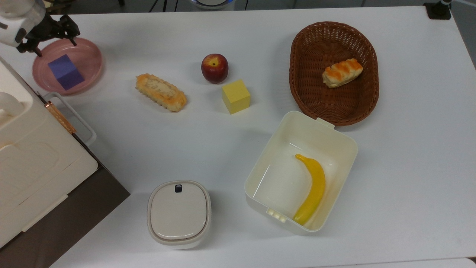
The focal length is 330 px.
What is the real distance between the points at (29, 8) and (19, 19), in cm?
3.1
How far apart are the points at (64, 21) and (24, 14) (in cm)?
12.9
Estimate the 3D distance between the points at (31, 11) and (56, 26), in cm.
11.4
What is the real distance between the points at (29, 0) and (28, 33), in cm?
10.1
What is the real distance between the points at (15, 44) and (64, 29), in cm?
17.2
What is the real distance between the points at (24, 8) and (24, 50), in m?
0.20
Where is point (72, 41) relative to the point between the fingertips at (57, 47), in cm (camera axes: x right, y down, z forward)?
4.9, -1.2, -1.9
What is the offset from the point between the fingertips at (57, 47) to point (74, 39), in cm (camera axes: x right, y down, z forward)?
5.3, -1.8, -1.4
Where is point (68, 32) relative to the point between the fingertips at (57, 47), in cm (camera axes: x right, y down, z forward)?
4.9, -2.7, -3.9
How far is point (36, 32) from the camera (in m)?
0.74
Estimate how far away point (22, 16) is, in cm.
67.4
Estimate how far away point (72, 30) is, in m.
0.83
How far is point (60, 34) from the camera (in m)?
0.82
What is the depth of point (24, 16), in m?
0.68
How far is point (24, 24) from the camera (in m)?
0.69
